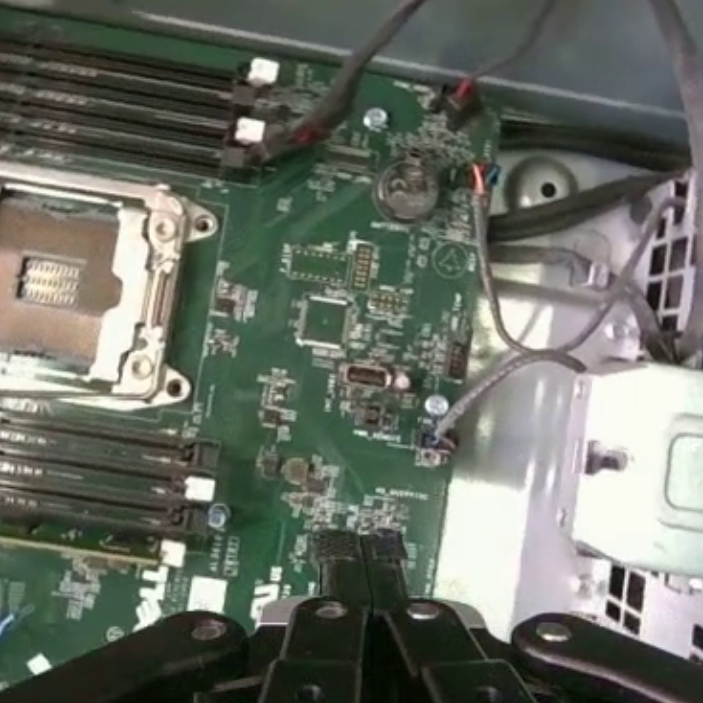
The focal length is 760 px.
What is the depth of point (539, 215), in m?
0.28
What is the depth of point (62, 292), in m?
0.25
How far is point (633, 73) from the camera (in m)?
0.24
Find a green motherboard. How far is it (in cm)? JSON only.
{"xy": [29, 510], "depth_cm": 24.5}
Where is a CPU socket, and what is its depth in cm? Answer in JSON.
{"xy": [45, 272], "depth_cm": 25.1}
